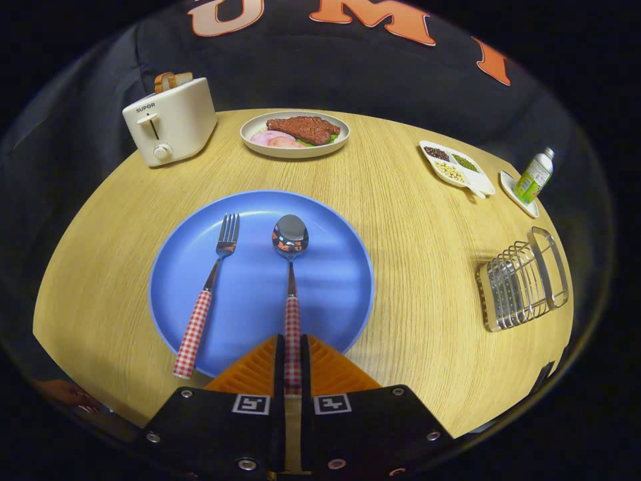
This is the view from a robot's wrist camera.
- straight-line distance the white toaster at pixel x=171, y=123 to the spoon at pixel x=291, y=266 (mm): 318
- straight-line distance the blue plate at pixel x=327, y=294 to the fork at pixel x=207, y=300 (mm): 108
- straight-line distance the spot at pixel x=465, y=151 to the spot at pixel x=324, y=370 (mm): 646
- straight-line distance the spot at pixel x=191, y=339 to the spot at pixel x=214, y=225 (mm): 146
